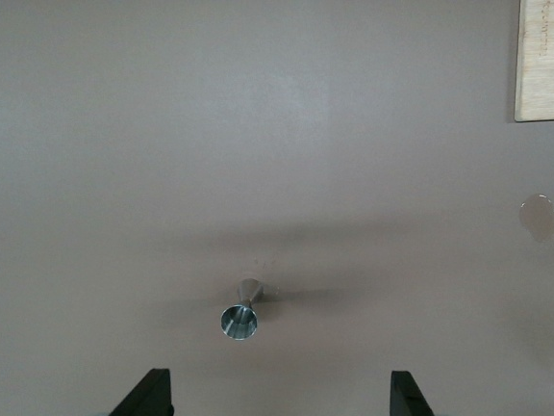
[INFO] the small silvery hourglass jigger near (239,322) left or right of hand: Left
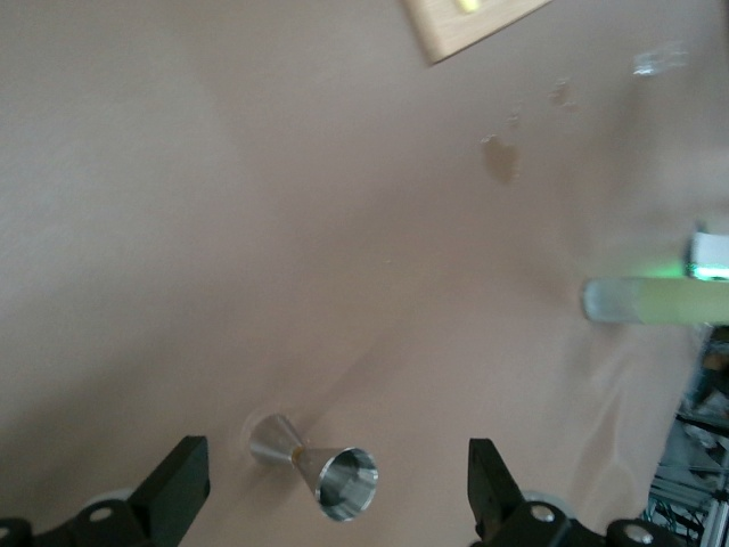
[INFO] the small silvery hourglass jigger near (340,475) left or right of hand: Left
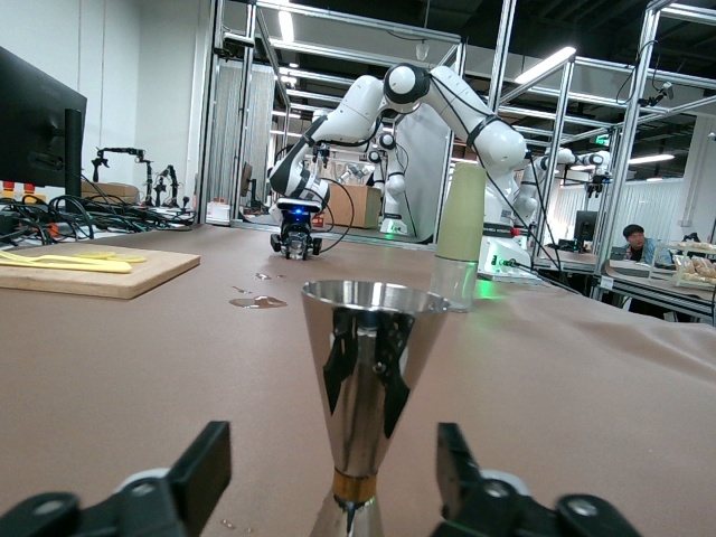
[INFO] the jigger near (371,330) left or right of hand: Right
